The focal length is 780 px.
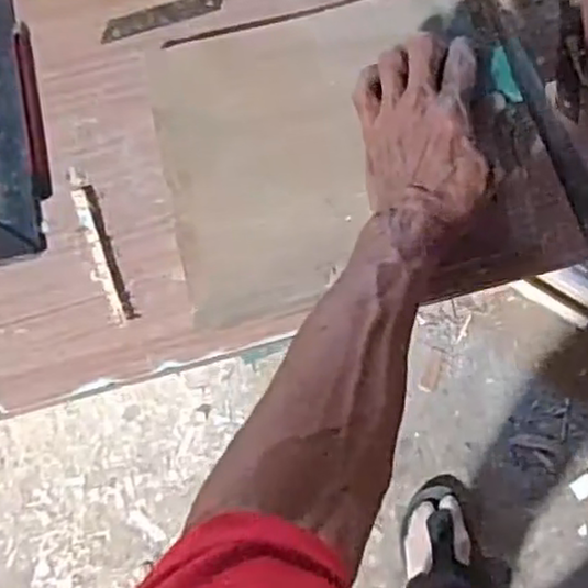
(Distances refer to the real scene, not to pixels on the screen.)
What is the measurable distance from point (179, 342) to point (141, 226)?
88 millimetres

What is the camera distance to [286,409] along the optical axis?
0.36 metres

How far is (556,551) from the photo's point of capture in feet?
3.85

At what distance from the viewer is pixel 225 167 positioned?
1.788 feet

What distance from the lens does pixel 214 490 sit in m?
0.33

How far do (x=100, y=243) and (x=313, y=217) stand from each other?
15.1 centimetres

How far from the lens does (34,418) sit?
53.24 inches

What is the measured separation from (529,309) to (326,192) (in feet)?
2.64

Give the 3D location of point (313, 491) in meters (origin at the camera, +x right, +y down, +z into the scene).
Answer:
(0.011, 0.082, 0.333)

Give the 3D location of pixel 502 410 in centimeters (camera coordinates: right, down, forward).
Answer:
(34.2, 18.9, 123.3)

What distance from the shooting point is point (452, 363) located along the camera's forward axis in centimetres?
125.8

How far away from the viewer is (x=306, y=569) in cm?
29.1

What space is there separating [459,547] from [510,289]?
1.339 feet

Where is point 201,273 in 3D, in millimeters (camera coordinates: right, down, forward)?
(-57, -15, 534)

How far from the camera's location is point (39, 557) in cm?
132.5

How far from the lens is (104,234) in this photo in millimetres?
571
